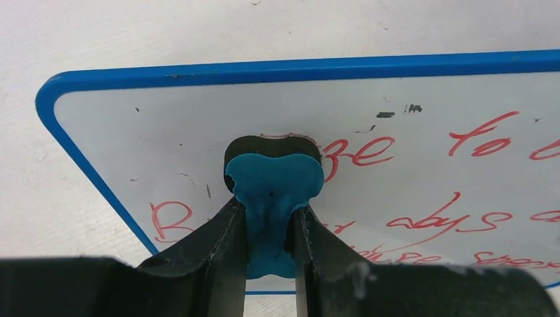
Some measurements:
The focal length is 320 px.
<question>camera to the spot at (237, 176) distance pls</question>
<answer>It's about 12.2cm away.</answer>
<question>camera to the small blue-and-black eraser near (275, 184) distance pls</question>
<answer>It's about 12.3cm away.</answer>
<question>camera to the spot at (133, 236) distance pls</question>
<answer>It's about 26.4cm away.</answer>
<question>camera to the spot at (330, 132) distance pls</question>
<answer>It's about 12.6cm away.</answer>
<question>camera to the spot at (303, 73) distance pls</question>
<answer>It's about 10.8cm away.</answer>
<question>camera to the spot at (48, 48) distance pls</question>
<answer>It's about 27.3cm away.</answer>
